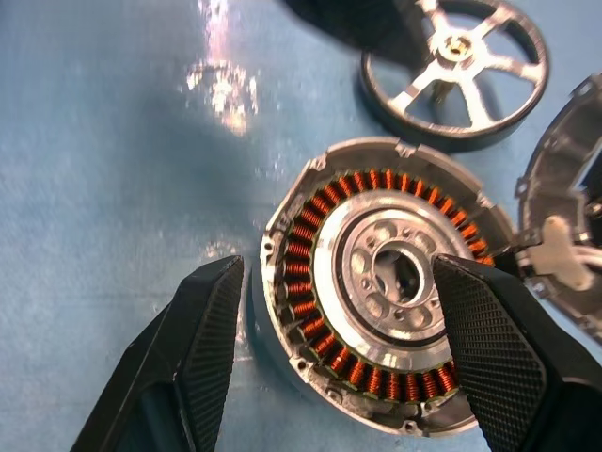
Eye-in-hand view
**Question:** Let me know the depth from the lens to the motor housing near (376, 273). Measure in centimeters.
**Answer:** 12.4 centimeters.

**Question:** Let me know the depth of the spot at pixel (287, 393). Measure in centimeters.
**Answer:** 12.9 centimeters.

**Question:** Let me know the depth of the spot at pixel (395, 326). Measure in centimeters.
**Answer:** 11.7 centimeters.

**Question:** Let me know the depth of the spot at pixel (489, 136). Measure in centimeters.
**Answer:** 16.0 centimeters.

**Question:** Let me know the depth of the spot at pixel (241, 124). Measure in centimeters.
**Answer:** 16.1 centimeters.

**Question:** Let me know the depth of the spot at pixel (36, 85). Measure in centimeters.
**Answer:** 14.7 centimeters.

